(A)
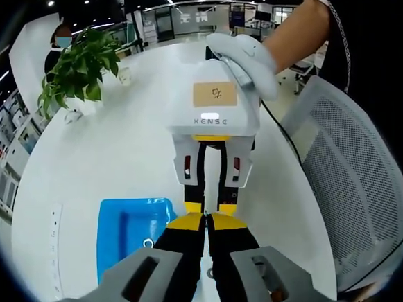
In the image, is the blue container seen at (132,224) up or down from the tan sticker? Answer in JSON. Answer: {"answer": "down"}
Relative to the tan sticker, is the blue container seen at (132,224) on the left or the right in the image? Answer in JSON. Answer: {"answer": "left"}
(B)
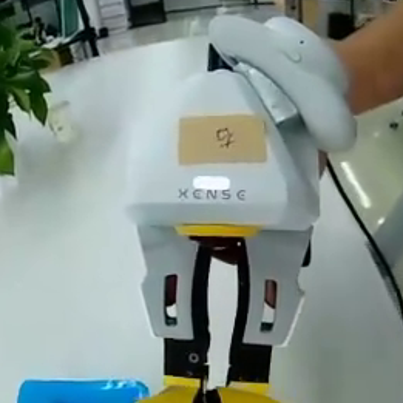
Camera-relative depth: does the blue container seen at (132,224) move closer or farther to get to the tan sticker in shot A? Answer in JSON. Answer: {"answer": "closer"}
